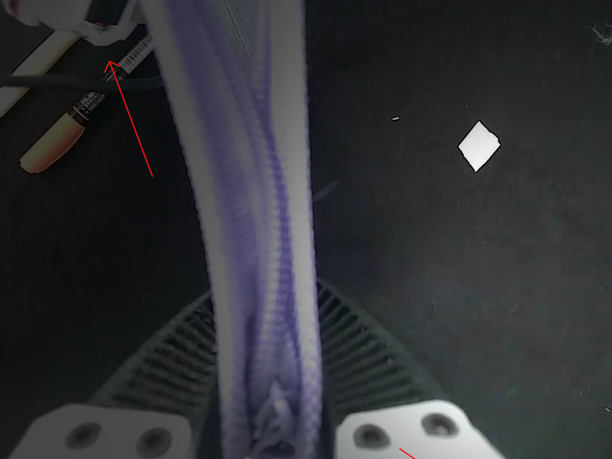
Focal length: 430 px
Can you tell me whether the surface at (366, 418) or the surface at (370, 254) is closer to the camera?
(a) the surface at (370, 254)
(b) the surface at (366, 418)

b

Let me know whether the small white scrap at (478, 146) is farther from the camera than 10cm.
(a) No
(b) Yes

b

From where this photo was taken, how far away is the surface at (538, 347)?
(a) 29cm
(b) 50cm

a

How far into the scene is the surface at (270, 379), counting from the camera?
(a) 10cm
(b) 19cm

a

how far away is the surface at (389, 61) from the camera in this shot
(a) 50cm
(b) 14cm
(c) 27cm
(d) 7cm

c

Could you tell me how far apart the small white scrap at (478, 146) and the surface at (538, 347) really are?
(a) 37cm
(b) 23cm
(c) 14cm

c

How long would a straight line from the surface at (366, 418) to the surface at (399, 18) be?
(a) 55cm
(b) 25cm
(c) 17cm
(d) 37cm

b

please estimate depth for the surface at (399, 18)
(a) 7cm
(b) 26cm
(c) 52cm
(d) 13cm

b

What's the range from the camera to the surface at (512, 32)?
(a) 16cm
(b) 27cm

b

